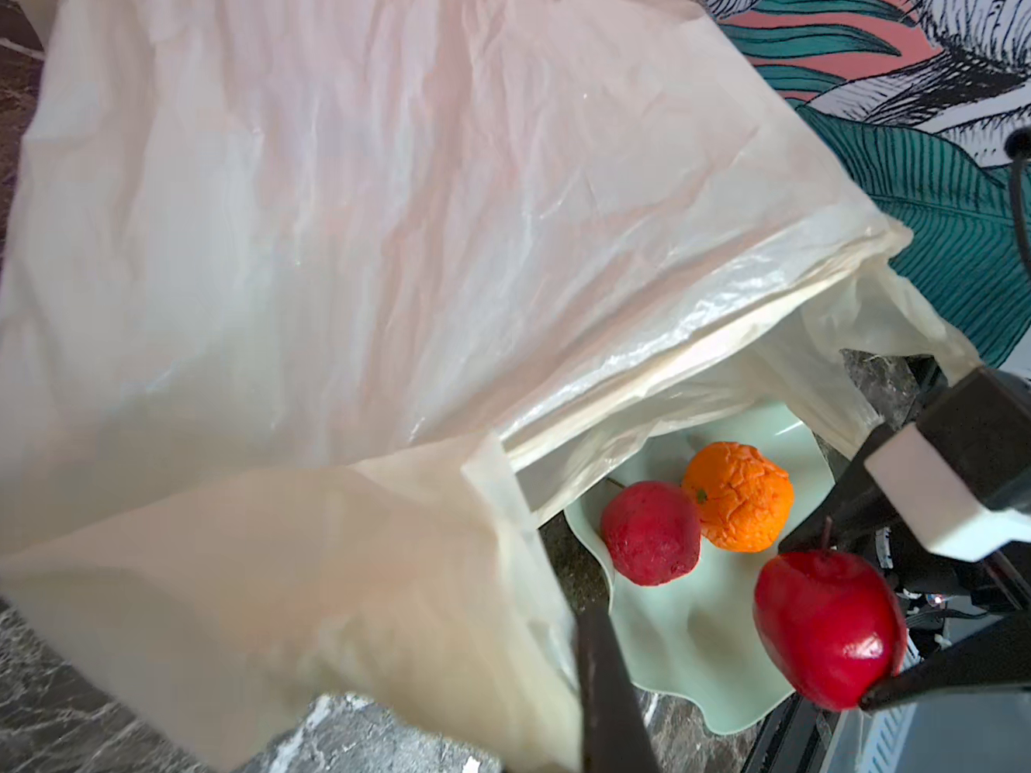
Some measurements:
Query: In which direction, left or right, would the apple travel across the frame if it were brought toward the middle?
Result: Left.
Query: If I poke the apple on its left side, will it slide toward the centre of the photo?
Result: No.
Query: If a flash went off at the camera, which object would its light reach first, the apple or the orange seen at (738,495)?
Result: The apple.
